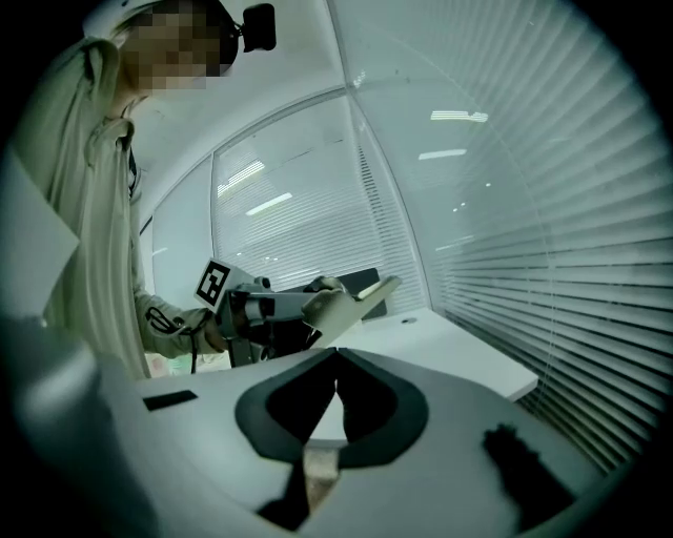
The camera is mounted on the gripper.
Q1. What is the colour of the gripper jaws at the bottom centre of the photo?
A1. Black

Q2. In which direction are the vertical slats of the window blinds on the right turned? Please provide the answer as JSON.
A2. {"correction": "The slats of the blinds on the right run horizontally, not vertically."}

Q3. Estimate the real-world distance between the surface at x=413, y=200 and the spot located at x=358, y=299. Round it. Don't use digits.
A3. Sixty-eight centimetres.

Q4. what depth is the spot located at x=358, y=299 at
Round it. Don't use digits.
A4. Nineteen centimetres.

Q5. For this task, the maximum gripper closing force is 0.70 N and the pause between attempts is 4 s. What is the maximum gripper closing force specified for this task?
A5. The maximum gripper closing force is 0.70 N.

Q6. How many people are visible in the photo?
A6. One person

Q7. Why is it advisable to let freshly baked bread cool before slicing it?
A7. Cooling allows the crumb to set, so that the bread slices cleanly rather than becoming gummy or torn.

